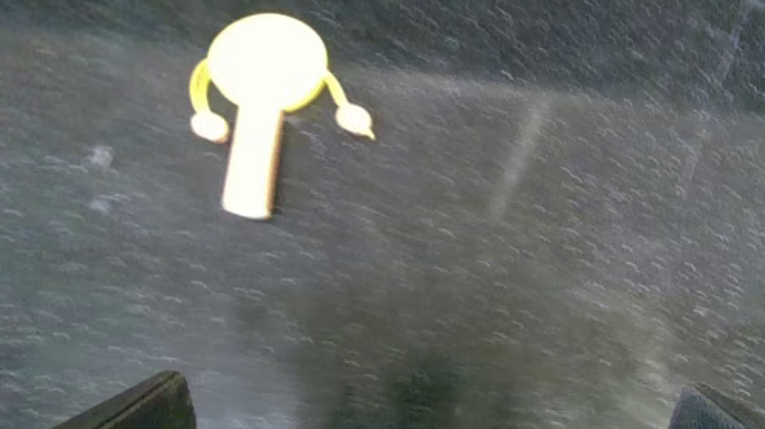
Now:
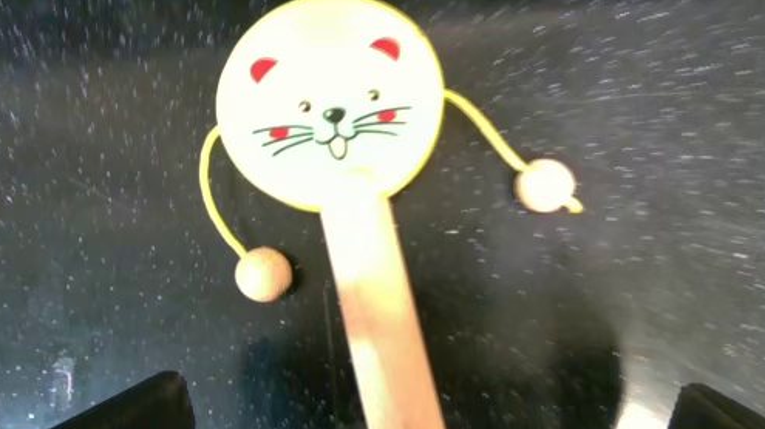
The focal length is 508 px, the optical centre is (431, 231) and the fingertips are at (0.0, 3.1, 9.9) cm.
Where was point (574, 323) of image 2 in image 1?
[350, 187]
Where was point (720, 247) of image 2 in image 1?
[440, 173]
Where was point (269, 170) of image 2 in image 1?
[229, 82]
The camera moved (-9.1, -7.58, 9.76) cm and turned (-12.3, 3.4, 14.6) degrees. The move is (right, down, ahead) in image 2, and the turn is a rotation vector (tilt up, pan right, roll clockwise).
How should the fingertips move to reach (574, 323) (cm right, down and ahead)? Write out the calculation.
In image 1: (350, 187)
Lens distortion: small
Without the rotation = (350, 187) rotated by (12.3, -3.4, -14.6) degrees = (292, 101)
Parallax in x = 292 - 574 = -282 px
Pixels from centre = 292 - 431 = -139 px
Depth = (focal length * move right - pixels from centre * move ahead) / parallax = (508 * (-9.1) - (-139) * 9.76) / (-282) = (-4622.8 - (-1356.64)) / (-282) = -3266.16 / (-282) = 11.6 cm
Right of the camera = (x - centre x) * depth / focal length = (574 - 431) * 11.6 / 508 = 3.3 cm
Down from the camera = (y - centre y) * depth / focal length = (323 - 231) * 11.6 / 508 = 2.1 cm
From the fingertips = (right, down, depth) - fingertips = (3.3, 2.1, 11.6) - (0.0, 3.1, 9.9) = (3.3, -1.0, 1.7) cm
Between the fingers? no
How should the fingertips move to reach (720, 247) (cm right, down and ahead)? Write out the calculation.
In image 1: (440, 173)
Lens distortion: small
Without the rotation = (440, 173) rotated by (12.3, -3.4, -14.6) degrees = (380, 62)
Parallax in x = 380 - 720 = -340 px
Pixels from centre = 380 - 431 = -51 px
Depth = (focal length * move right - pixels from centre * move ahead) / parallax = (508 * (-9.1) - (-51) * 9.76) / (-340) = (-4622.8 - (-497.76)) / (-340) = -4125.04 / (-340) = 12.1 cm
Right of the camera = (x - centre x) * depth / focal length = (720 - 431) * 12.1 / 508 = 6.9 cm
Down from the camera = (y - centre y) * depth / focal length = (247 - 231) * 12.1 / 508 = 0.4 cm
From the fingertips = (right, down, depth) - fingertips = (6.9, 0.4, 12.1) - (0.0, 3.1, 9.9) = (6.9, -2.7, 2.2) cm
Between the fingers? no
